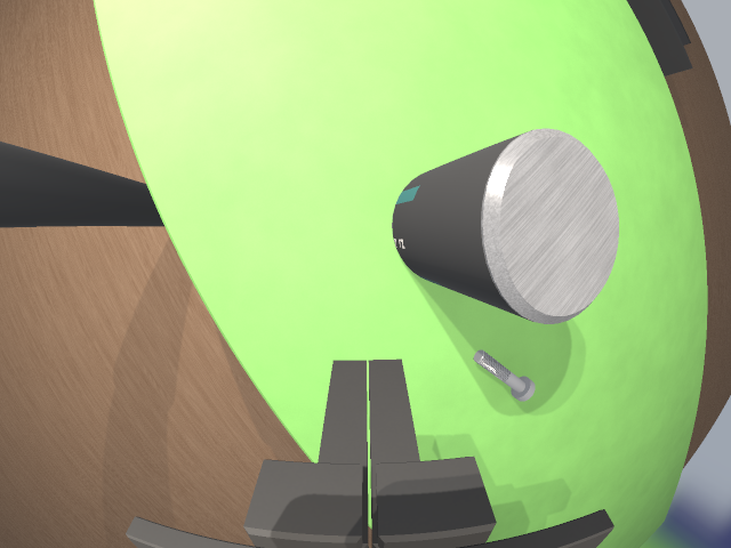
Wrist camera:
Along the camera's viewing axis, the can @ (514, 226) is 98 millimeters out.
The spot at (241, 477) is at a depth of 1120 millimeters.
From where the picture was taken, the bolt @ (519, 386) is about 224 millimeters away.
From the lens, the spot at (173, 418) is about 1034 millimeters away.
